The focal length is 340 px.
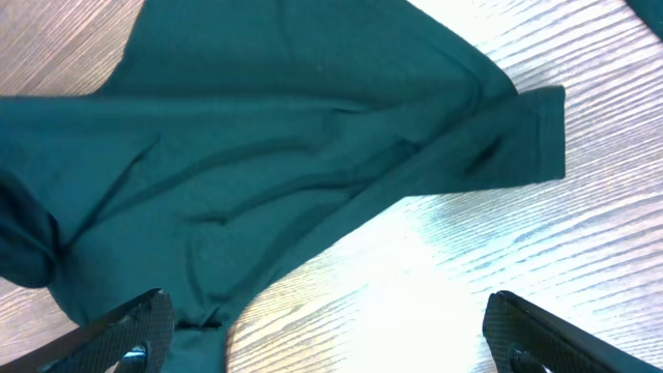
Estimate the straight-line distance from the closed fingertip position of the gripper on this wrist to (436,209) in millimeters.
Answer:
228

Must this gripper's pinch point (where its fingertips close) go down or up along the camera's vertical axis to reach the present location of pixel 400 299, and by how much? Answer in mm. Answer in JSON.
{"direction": "down", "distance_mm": 78}

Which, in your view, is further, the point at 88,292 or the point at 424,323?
the point at 88,292

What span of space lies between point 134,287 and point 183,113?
0.779 ft

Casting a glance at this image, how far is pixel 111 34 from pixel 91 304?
34.8cm

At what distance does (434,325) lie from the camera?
0.324 meters

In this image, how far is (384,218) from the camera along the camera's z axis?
1.037 ft

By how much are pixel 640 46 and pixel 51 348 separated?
0.346 meters

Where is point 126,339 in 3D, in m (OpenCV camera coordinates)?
(-0.045, 0.034, 0.074)

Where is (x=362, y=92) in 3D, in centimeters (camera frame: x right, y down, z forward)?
(3.0, -8.2, 29.7)

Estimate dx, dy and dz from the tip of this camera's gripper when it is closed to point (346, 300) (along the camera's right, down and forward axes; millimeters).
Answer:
(19, 85, 252)

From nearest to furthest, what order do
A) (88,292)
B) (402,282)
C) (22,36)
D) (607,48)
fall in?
(607,48) → (402,282) → (22,36) → (88,292)

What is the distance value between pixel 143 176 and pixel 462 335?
380 mm

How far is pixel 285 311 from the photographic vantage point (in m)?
0.372

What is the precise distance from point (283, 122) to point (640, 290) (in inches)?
13.03

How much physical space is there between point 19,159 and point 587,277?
64.9 centimetres

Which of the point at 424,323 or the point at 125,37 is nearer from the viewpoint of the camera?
the point at 424,323

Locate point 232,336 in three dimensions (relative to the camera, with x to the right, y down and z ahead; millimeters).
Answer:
(-115, 182, 402)

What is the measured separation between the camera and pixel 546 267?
28.4 cm

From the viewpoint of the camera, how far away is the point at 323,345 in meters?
0.366

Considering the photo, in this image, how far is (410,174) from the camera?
294 mm

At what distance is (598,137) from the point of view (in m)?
0.253

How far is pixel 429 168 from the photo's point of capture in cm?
28.8

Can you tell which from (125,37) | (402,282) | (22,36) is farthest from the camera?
(22,36)

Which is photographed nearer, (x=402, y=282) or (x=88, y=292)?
(x=402, y=282)

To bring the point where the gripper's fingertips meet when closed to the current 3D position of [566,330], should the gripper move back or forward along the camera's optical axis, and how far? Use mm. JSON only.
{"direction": "back", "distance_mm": 27}

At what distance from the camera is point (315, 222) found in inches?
13.04
